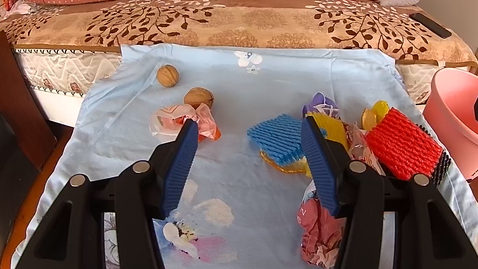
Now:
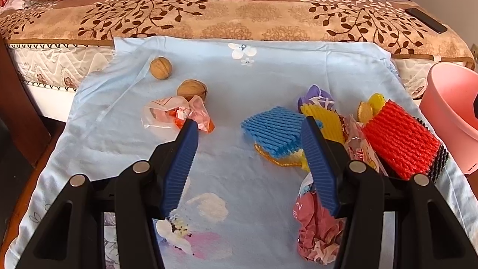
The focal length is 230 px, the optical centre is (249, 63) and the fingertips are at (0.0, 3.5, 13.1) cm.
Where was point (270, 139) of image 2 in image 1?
[275, 147]
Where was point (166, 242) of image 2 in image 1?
[172, 246]
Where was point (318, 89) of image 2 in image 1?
[323, 97]
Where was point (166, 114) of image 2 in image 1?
[173, 122]
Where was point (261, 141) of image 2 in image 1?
[266, 148]
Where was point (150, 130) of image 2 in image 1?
[158, 137]
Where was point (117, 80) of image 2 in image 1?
[125, 88]
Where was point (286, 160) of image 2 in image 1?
[291, 167]
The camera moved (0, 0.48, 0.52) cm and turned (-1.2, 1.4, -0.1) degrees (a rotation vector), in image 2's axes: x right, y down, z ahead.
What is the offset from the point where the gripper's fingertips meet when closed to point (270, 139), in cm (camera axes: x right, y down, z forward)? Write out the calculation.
In image 1: (275, 147)
Lens distortion: small
Without the rotation = (275, 147) rotated by (1.2, -1.4, 0.1) degrees = (269, 141)
Parallax in y = 141 − 139 = 2 px, too small to triangulate
Estimated depth ≈ 20.8 cm
Right of the camera ≈ 2.0 cm
Down from the camera ≈ 7.2 cm
From the fingertips = (right, down, depth) − fingertips = (2.0, 7.2, 20.8) − (0.0, 3.5, 13.1) = (2.0, 3.7, 7.7) cm
Between the fingers? no
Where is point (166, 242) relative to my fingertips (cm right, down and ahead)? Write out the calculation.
In image 1: (172, 246)
Lens distortion: too large to triangulate
Estimated depth ≈ 14.1 cm
Right of the camera ≈ -7.0 cm
Down from the camera ≈ 15.2 cm
From the fingertips = (right, down, depth) − fingertips = (-7.0, 15.2, 14.1) − (0.0, 3.5, 13.1) = (-7.0, 11.7, 1.0) cm
Between the fingers? no
